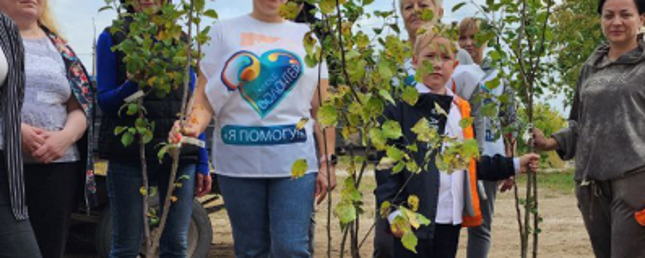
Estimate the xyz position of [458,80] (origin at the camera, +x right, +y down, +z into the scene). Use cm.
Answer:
(72, -26, 363)

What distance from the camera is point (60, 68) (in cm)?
290

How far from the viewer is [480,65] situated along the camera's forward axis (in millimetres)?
4141

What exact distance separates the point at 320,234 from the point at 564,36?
3911 millimetres

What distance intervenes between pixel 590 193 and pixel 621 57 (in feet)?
2.00

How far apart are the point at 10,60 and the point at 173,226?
4.07 ft

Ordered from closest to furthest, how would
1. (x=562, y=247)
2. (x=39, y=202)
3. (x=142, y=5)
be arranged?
(x=39, y=202)
(x=142, y=5)
(x=562, y=247)

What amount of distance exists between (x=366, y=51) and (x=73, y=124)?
1251 millimetres

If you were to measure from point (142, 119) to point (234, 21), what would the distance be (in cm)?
55

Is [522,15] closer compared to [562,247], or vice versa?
[522,15]

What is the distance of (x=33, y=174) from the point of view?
8.90 ft

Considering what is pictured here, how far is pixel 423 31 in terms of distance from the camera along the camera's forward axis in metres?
2.44

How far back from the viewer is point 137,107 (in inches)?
120

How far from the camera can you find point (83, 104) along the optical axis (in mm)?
2929

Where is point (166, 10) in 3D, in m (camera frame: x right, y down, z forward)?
(-0.57, -0.44, 2.69)

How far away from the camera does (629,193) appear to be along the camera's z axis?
270 cm

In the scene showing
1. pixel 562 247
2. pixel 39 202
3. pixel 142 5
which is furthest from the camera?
pixel 562 247

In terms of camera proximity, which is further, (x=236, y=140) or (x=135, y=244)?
(x=135, y=244)

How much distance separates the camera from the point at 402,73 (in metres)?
2.39

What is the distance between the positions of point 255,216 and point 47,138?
82 cm

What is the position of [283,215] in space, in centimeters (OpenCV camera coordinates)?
(-15, 34, 283)

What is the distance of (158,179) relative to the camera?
344cm
